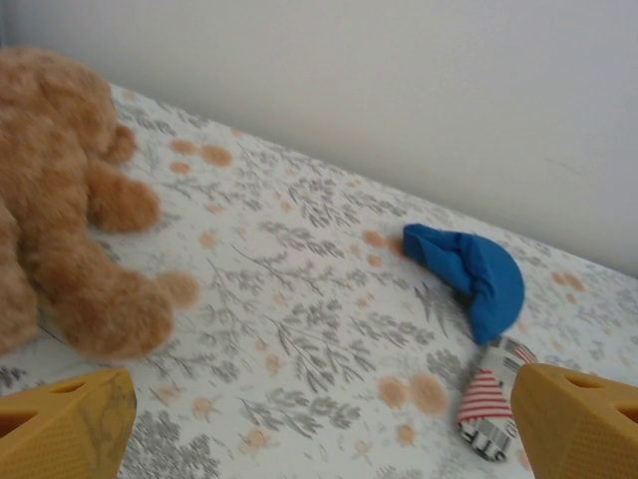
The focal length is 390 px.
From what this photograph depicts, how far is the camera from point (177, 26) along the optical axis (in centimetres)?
48.8

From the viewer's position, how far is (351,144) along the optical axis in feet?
1.97

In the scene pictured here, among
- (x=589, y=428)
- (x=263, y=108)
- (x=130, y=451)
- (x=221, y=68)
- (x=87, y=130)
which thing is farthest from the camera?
(x=263, y=108)

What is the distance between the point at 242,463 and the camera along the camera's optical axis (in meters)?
0.28

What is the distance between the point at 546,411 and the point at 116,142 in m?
0.44

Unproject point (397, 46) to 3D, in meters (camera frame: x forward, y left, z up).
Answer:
(0.498, -0.105, 0.247)

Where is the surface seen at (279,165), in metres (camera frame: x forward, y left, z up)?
(0.528, 0.047, 0.100)

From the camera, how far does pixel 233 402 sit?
30.8 centimetres

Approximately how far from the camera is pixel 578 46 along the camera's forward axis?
1.612 ft

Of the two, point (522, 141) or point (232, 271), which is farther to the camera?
point (522, 141)

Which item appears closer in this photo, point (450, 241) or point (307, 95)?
point (450, 241)

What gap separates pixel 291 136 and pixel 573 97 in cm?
40.0

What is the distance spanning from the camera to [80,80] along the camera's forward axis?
33.5cm

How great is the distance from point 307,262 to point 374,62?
283 millimetres

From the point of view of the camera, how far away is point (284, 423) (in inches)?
12.34

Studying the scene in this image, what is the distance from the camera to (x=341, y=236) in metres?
0.49

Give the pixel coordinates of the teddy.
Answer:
(70, 200)

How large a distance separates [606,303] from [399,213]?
0.41 meters
